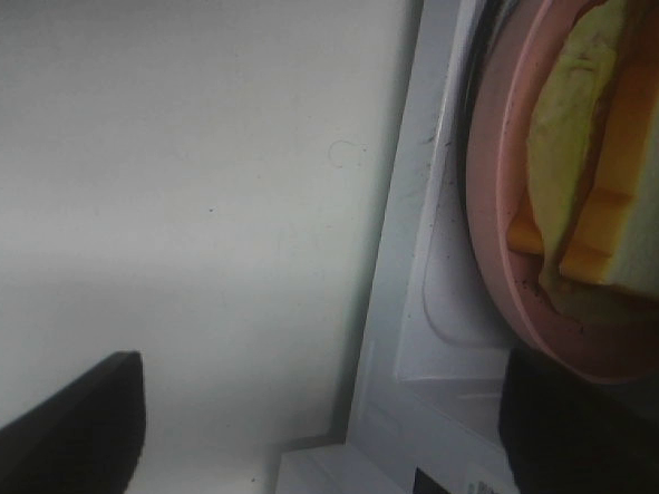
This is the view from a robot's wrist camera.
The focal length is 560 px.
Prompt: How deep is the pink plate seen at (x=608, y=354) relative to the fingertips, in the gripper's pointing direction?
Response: Approximately 5.0 in.

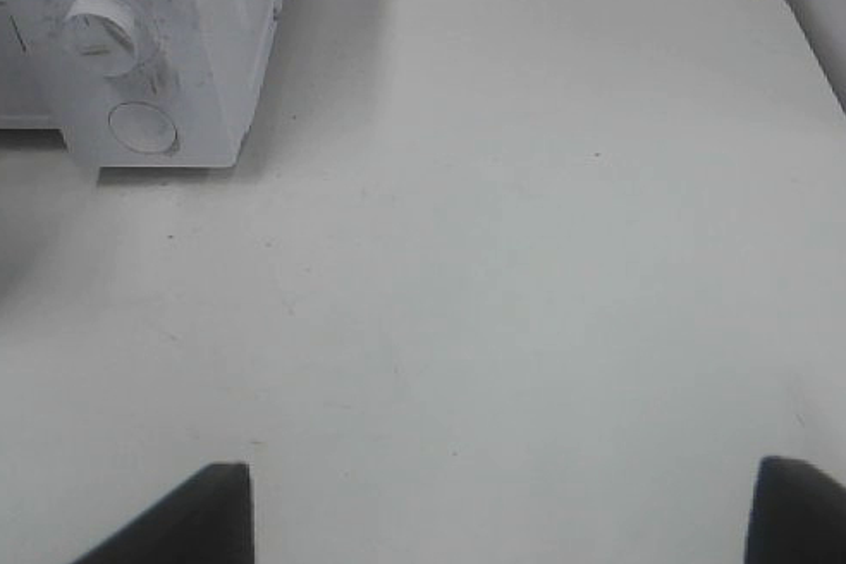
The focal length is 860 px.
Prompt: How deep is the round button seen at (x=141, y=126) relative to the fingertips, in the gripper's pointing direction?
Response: Approximately 15.4 in.

